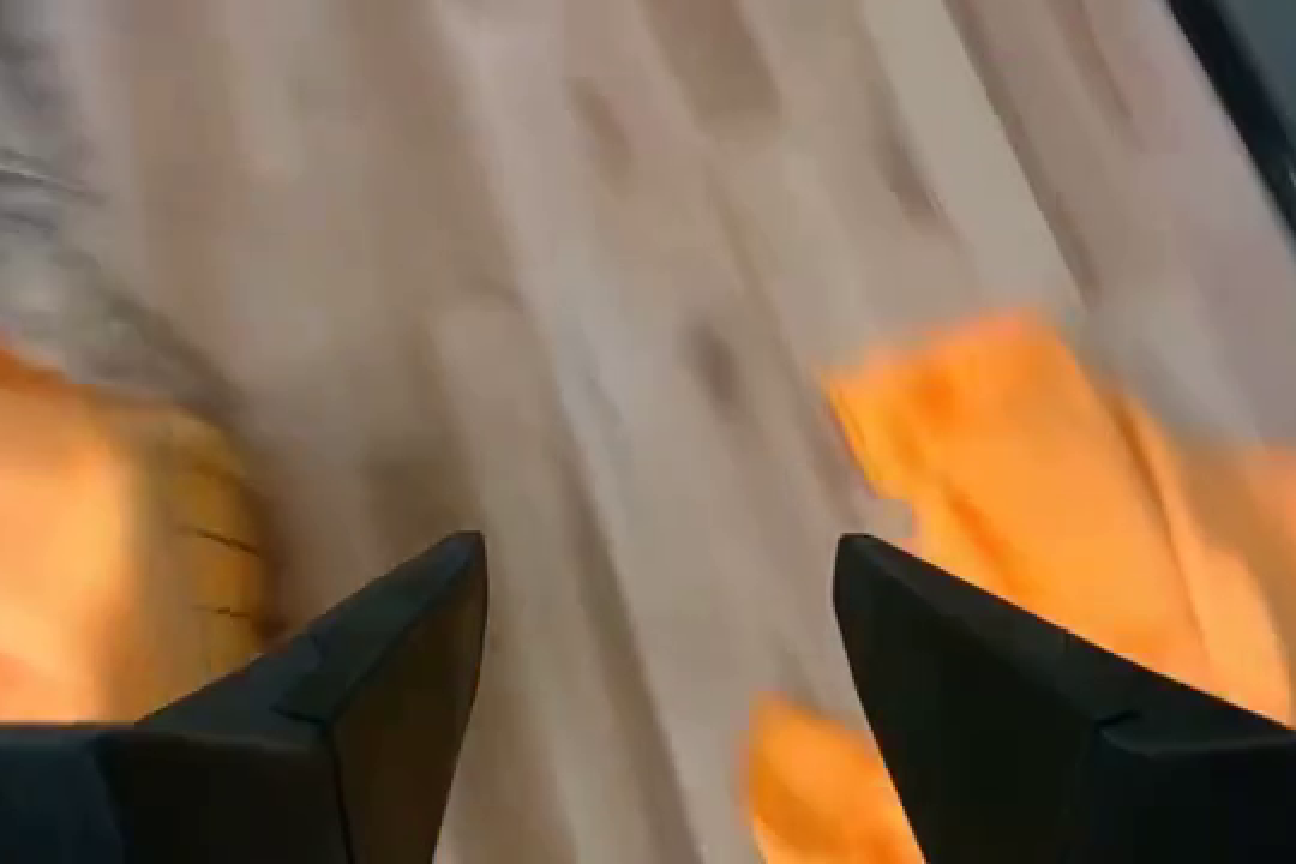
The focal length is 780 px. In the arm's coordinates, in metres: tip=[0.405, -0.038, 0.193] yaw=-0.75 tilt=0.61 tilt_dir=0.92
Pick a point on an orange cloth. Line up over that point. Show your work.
Orange cloth: at (1167, 543)
Spot straight below the gripper: (667, 620)
Offset right in the image ≈ 0.173 m
Offset up in the image ≈ 0.024 m
Image right, in the arm's axes = (cos(yaw), sin(yaw)) = (cos(-0.75), sin(-0.75)) = (0.732, -0.682)
Image up, in the arm's axes = (-sin(yaw), cos(yaw)) = (0.682, 0.732)
Move = offset right * image right + offset up * image up = 0.173 * (0.732, -0.682) + 0.024 * (0.682, 0.732) = (0.143, -0.100) m
Target = tip + move = (0.405, -0.038) + (0.143, -0.100) = (0.548, -0.138) m
Length of the move = sqrt(0.143^2 + (-0.100)^2) = 0.174 m
Lined up already (within 0.02 m)? 0.174 >= 0.02, so no
